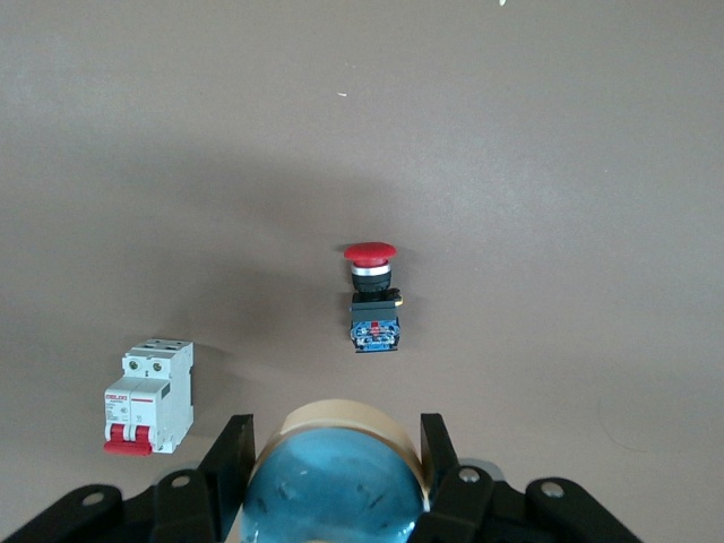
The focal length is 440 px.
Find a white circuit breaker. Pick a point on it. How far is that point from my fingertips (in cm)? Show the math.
Where the fingertips would meet: at (335, 432), depth: about 16.4 cm
White circuit breaker: at (149, 407), depth: about 29.8 cm
Ahead = object depth - fingertip depth = 29.8 - 16.4 = 13.4 cm
Right of the fingertips: about -13.6 cm
Down from the fingertips: about 3.2 cm
Straight-line distance = sqrt(ahead^2 + right^2 + down^2) = sqrt(13.4^2 + (-13.6)^2 + 3.2^2) = 19.4 cm
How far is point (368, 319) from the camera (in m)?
0.320
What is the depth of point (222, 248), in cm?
34.1
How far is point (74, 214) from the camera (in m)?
0.337
